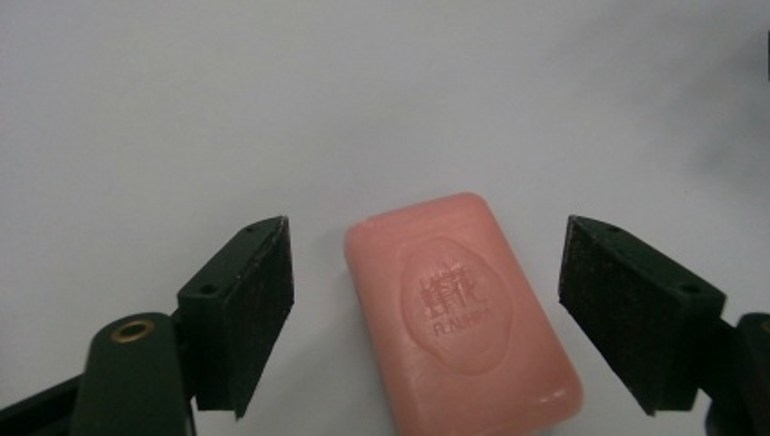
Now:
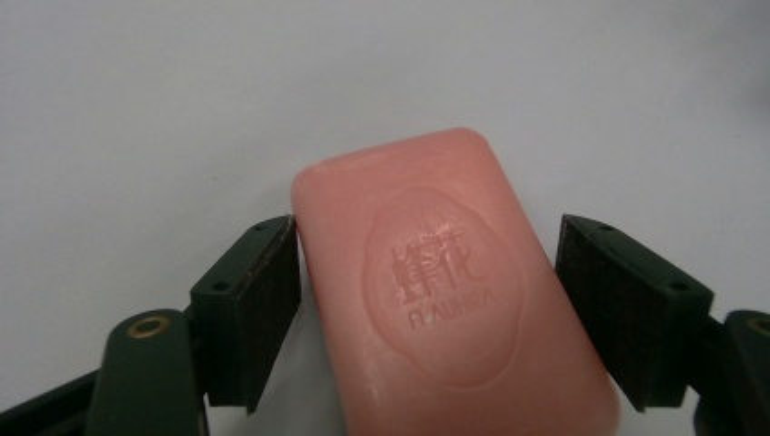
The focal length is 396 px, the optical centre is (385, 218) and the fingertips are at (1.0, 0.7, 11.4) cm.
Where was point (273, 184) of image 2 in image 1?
[326, 231]
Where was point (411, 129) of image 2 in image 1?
[429, 190]
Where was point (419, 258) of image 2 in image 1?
[439, 287]
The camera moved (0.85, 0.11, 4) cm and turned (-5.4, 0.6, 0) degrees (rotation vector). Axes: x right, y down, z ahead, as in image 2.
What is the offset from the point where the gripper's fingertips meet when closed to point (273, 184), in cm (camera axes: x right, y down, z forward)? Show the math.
Match in image 1: (326, 231)
Lens distortion: small
Without the rotation = (326, 231) rotated by (5.4, -0.6, 0) degrees = (322, 194)
Shift in x = 322 − 273 = 49 px
Pixels from centre = 322 − 385 = -63 px
Depth = (focal length × move right − pixels from centre × move ahead) / shift = (396 × 0.85 − (-63) × 4) / 49 = (336.6 − (-252)) / 49 = 588.6 / 49 = 12.0 cm
Right of the camera = (x − centre x) × depth / focal length = (273 − 385) × 12.0 / 396 = -3.4 cm
Down from the camera = (y − centre y) × depth / focal length = (184 − 218) × 12.0 / 396 = -1.0 cm
Offset = (right, down, depth) − fingertips = (-3.4, -1.0, 12.0) − (1.0, 0.7, 11.4) = (-4.4, -1.7, 0.6) cm
Between the fingers? maybe
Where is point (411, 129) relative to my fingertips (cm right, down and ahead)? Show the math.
Match in image 1: (429, 190)
Lens distortion: small
Without the rotation = (429, 190) rotated by (5.4, -0.6, 0) degrees = (425, 152)
Shift in y = 152 − 129 = 23 px
Pixels from centre = 152 − 218 = -66 px
Depth = (focal length × move down − pixels from centre × move ahead) / shift = (396 × 0.11 − (-66) × 4) / 23 = (43.56 − (-264)) / 23 = 307.56 / 23 = 13.4 cm
Right of the camera = (x − centre x) × depth / focal length = (411 − 385) × 13.4 / 396 = 0.9 cm
Down from the camera = (y − centre y) × depth / focal length = (129 − 218) × 13.4 / 396 = -3.0 cm
Offset = (right, down, depth) − fingertips = (0.9, -3.0, 13.4) − (1.0, 0.7, 11.4) = (-0.1, -3.7, 2.0) cm
Between the fingers? no
